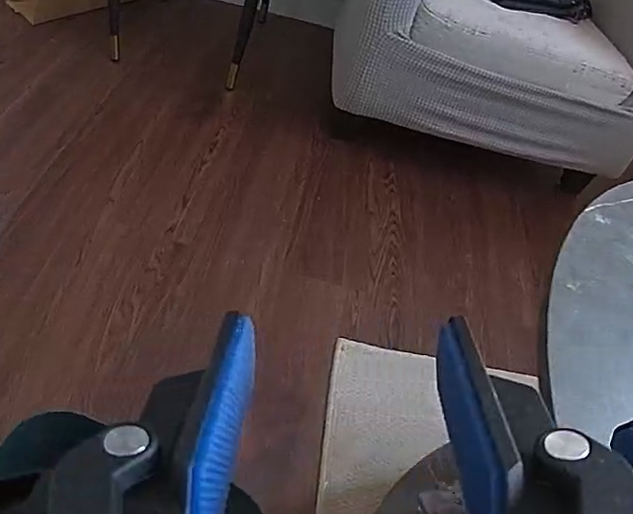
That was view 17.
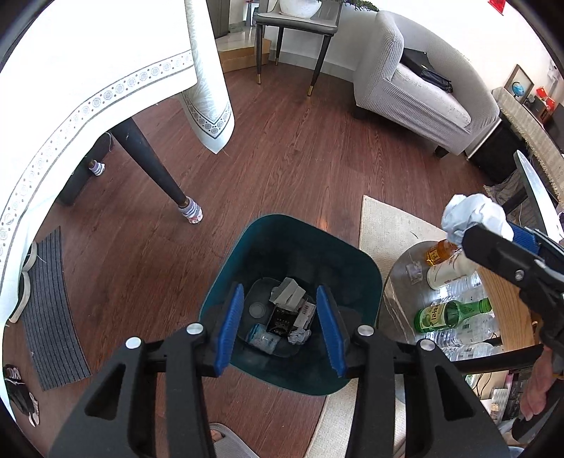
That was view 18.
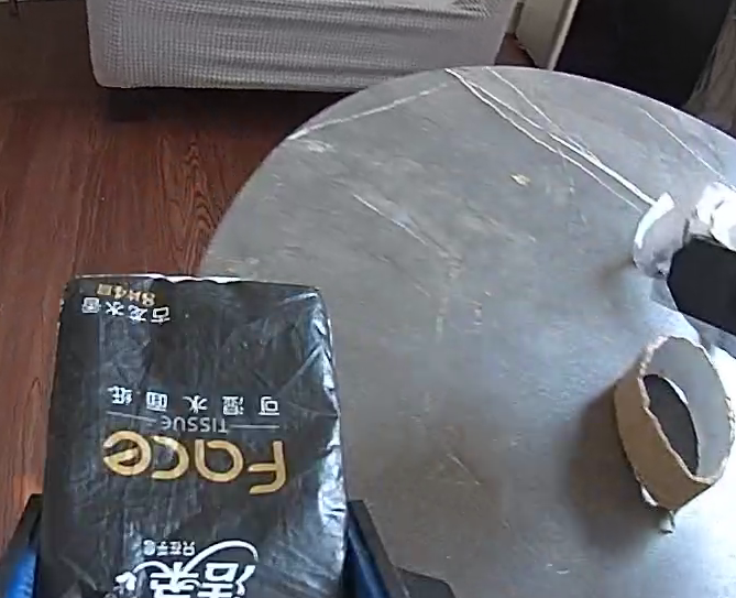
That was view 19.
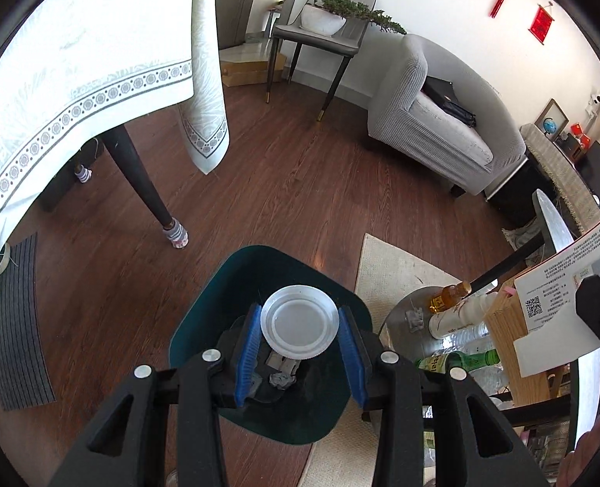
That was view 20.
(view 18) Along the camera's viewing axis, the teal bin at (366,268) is 32 centimetres out.
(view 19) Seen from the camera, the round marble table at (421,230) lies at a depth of 25 centimetres.
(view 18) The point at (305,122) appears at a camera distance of 88 centimetres.
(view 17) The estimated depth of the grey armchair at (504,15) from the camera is 104 centimetres.
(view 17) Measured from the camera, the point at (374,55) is 104 centimetres away.
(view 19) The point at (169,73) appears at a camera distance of 98 centimetres.
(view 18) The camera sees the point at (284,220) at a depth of 32 centimetres.
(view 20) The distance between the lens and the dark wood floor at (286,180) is 81 centimetres.
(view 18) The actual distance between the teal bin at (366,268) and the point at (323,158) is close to 58 centimetres.
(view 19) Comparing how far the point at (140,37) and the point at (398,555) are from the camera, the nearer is the point at (398,555).
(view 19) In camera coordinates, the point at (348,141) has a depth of 28 centimetres.
